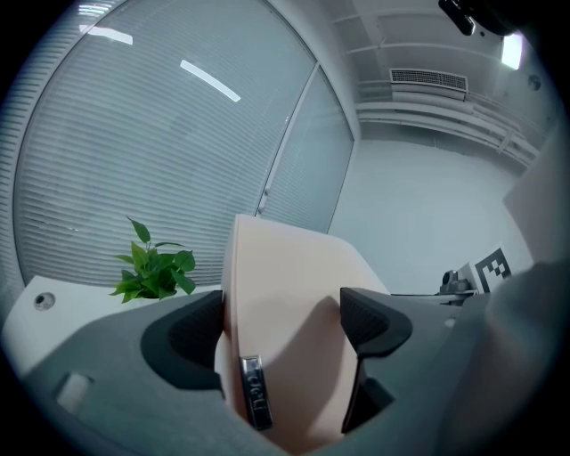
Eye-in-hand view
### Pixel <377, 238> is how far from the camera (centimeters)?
134.5 centimeters.

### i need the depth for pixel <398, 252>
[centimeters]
122.0 centimeters.

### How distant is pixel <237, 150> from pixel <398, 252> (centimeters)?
175.5 centimeters.

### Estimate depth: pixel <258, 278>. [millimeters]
94 millimeters.

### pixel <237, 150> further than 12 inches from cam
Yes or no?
Yes.

